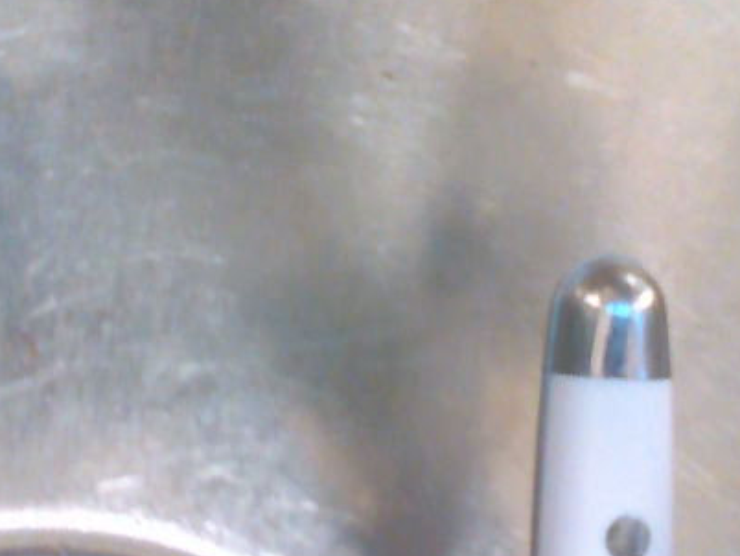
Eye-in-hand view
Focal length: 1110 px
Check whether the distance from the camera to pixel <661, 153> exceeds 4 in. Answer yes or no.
Yes.
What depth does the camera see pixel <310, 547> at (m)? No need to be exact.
Pixel <310, 547> appears at a camera distance of 0.15 m.
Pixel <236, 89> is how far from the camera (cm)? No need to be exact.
Pixel <236, 89> lies at roughly 14 cm from the camera.
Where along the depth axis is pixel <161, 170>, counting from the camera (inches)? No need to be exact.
Pixel <161, 170> appears at a camera distance of 5 in.
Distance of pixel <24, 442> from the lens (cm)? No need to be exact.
Measured from the camera, pixel <24, 442> is 14 cm away.
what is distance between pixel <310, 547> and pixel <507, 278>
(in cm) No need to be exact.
The 3D distance between pixel <310, 547> and pixel <507, 278> comes to 4 cm.
